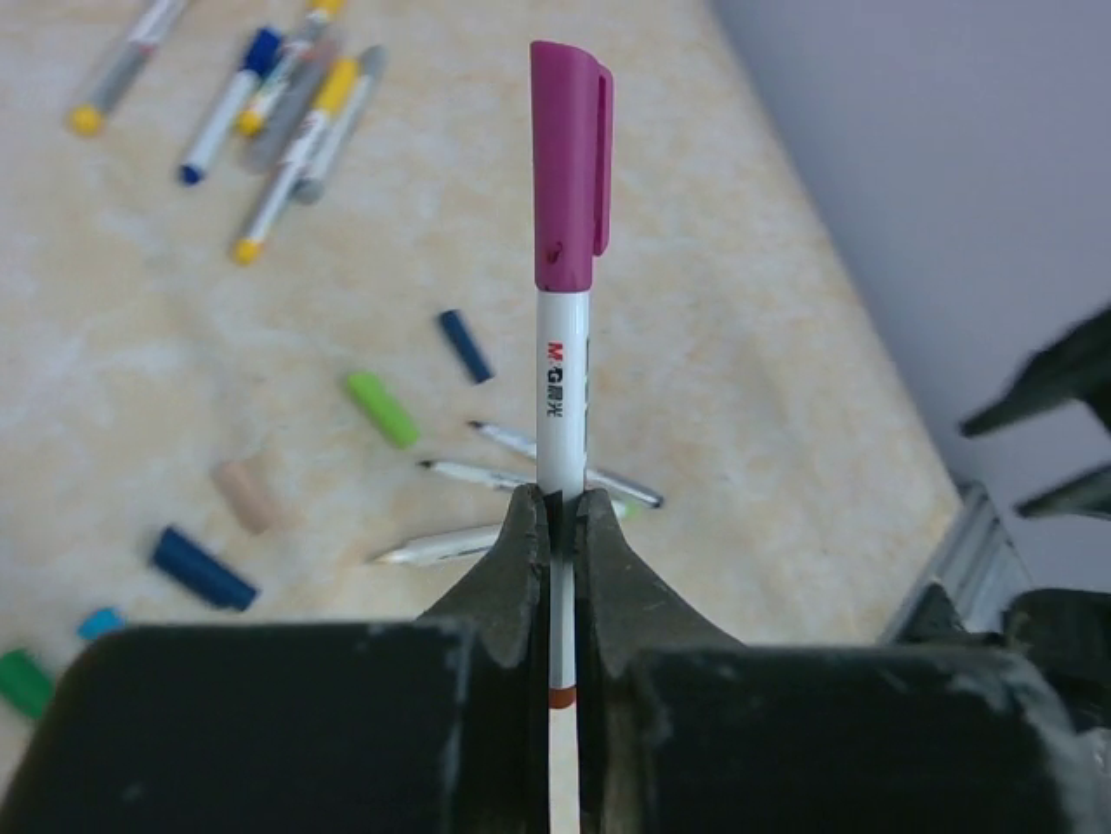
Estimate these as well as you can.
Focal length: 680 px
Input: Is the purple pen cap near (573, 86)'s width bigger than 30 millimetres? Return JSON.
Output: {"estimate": false}
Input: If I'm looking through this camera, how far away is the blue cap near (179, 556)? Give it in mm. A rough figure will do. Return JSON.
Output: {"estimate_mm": 244}
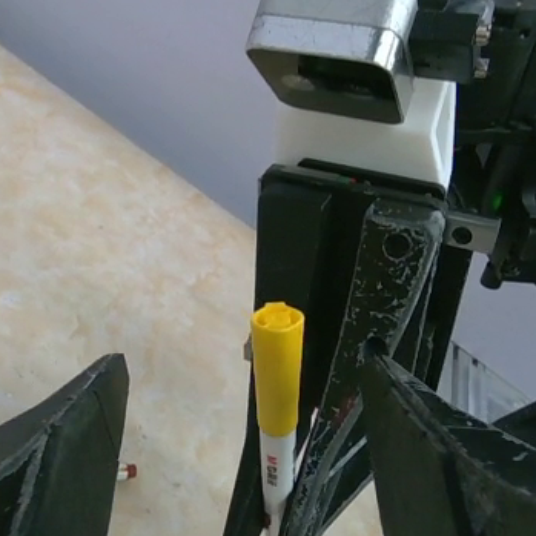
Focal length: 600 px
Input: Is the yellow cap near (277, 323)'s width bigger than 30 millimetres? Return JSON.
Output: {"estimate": false}
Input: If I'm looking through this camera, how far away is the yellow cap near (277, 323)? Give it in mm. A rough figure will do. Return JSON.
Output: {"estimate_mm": 138}
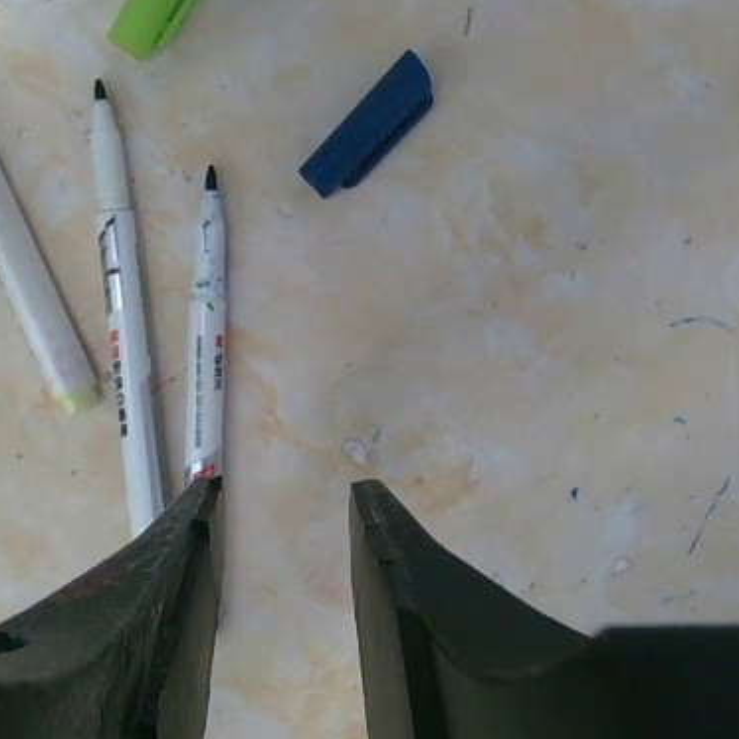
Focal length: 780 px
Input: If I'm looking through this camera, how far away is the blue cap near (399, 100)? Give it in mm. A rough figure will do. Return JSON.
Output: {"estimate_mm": 199}
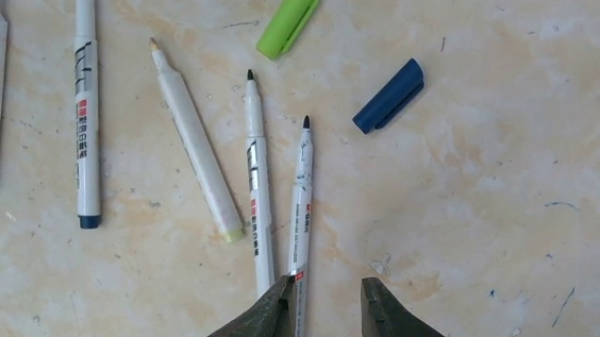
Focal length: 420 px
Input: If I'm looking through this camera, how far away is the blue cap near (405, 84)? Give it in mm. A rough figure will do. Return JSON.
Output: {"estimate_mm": 204}
